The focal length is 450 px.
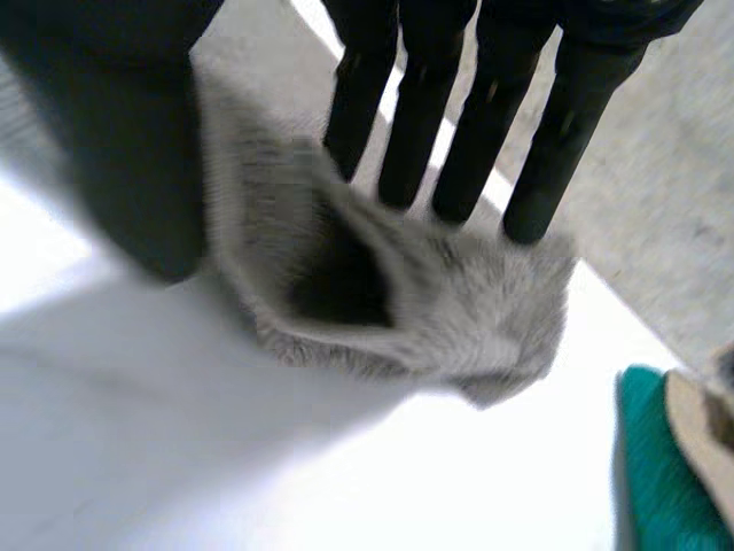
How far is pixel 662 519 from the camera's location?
19.4 cm

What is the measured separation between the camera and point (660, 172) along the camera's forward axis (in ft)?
1.51

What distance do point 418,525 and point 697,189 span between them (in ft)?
1.53

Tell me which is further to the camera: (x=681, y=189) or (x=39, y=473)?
(x=681, y=189)

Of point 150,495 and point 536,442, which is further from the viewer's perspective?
point 536,442

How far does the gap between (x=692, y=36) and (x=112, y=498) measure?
0.56 metres

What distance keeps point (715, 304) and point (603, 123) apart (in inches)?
8.77

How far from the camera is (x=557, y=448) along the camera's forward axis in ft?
0.71

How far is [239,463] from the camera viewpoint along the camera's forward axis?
0.462ft

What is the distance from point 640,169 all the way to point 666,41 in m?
0.12

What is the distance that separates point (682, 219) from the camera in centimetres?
46.1

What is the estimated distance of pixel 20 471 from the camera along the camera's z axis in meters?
0.12

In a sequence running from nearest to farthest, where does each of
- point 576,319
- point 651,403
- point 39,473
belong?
point 39,473
point 651,403
point 576,319

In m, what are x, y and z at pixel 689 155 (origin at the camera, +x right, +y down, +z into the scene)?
(0.324, -0.115, 0.444)

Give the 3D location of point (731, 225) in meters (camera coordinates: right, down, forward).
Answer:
(0.365, -0.046, 0.444)

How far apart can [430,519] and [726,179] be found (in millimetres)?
469

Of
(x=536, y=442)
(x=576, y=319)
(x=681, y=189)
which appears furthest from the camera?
(x=681, y=189)

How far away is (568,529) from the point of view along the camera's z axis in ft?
0.62

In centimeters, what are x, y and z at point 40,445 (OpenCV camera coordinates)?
(-8.7, 4.7, 12.1)

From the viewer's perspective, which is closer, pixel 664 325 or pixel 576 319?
pixel 576 319

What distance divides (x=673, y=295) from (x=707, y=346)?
65mm

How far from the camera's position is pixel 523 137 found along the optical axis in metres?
0.51

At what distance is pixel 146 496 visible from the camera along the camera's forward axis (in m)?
0.13
